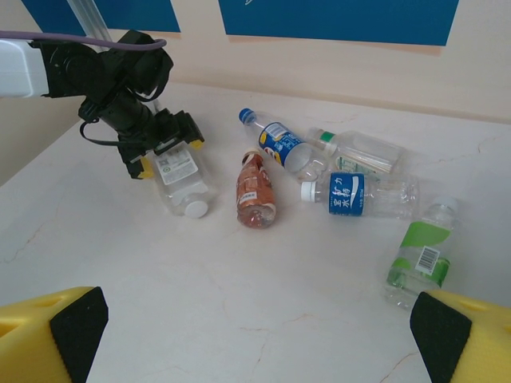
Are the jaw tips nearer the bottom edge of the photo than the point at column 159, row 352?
no
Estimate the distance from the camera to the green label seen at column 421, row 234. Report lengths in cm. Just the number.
37.3
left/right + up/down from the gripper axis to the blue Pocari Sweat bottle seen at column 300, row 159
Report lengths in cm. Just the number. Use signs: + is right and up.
(6.8, -10.6)
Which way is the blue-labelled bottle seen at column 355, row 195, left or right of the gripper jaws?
right
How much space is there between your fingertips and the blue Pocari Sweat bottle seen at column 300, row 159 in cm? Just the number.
41.9
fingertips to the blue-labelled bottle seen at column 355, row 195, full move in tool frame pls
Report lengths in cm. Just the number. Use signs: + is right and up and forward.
(13.4, -12.3, 31.0)
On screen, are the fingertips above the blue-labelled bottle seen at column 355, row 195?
no
